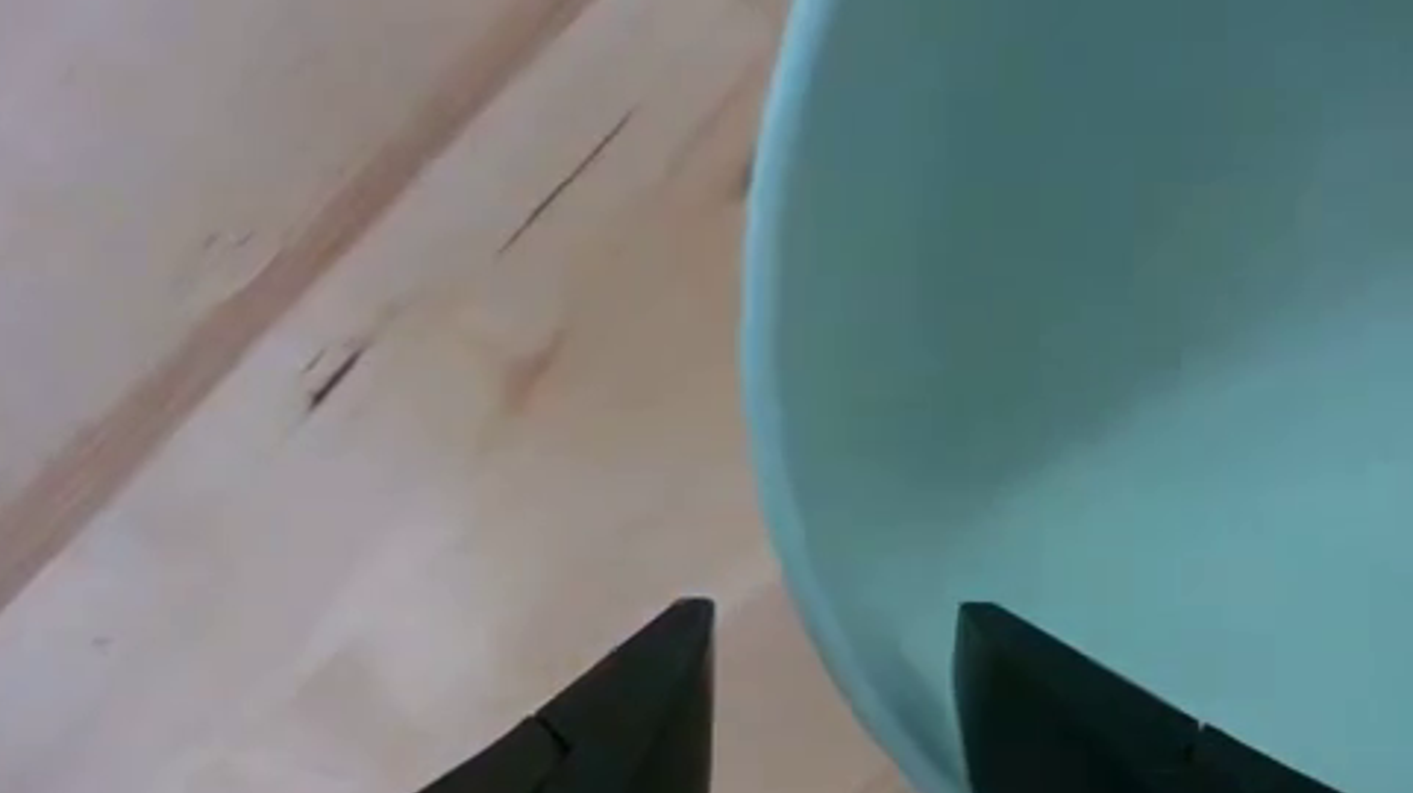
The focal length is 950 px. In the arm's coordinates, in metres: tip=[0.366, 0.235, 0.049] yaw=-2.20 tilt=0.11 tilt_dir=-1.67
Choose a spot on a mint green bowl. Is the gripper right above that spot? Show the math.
Mint green bowl: pixel (1223, 254)
Where the gripper would land: (790, 489)
Gap right in the image ≈ 0.069 m
Gap up in the image ≈ 0.041 m
Image right, in the arm's axes = (cos(yaw), sin(yaw)) = (cos(-2.20), sin(-2.20)) = (-0.589, -0.808)
Image up, in the arm's axes = (-sin(yaw), cos(yaw)) = (0.808, -0.589)
Move = gap right × image right + gap up × image up = 0.069 × (-0.589, -0.808) + 0.041 × (0.808, -0.589) = (-0.008, -0.080) m
Target = tip + move = (0.366, 0.235) + (-0.008, -0.080) = (0.358, 0.155) m
Distance to move = √((-0.008)² + (-0.080)²) = 0.080 m
Lined up (within 0.02 m)? 0.080 ≥ 0.02, so no
